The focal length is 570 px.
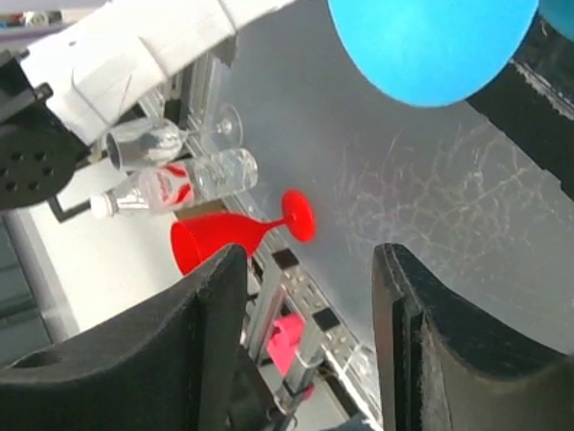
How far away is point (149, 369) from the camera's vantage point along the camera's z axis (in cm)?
8.1

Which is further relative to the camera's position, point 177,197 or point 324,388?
point 324,388

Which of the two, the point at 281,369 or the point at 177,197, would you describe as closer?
the point at 177,197

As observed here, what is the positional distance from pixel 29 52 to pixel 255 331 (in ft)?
2.08

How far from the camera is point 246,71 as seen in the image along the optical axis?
786 millimetres

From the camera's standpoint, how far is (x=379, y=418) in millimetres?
737

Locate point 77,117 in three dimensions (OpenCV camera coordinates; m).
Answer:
(-0.134, -0.063, 0.376)

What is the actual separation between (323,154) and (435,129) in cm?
19.4

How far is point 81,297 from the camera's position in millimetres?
2314

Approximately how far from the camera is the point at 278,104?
0.74 m

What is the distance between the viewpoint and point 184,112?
39.38 inches

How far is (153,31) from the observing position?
37.7cm

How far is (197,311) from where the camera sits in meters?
0.11

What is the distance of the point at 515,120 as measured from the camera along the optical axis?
17.19 inches

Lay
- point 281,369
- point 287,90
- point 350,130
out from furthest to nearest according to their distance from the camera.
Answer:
1. point 281,369
2. point 287,90
3. point 350,130

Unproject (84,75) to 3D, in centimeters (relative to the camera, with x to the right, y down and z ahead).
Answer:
(-12.6, -8.8, 36.6)

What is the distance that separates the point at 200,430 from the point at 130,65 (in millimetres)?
314

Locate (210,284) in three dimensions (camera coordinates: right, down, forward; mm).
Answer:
(-15, 14, 119)

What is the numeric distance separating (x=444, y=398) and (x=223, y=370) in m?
0.06

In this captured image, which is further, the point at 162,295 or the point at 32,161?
the point at 32,161

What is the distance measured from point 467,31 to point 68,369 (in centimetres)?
11.0

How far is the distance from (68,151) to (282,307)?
1.765ft

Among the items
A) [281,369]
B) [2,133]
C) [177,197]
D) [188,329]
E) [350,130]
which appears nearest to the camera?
[188,329]
